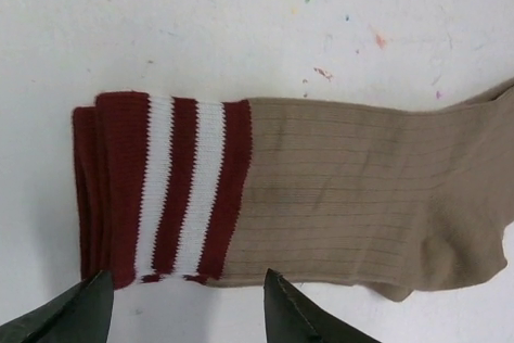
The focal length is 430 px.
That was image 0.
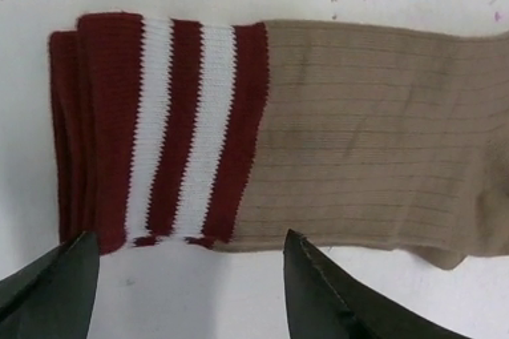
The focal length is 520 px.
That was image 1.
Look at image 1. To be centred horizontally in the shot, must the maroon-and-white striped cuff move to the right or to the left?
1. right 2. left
1.
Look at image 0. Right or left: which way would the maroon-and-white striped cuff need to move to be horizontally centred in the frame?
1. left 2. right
2.
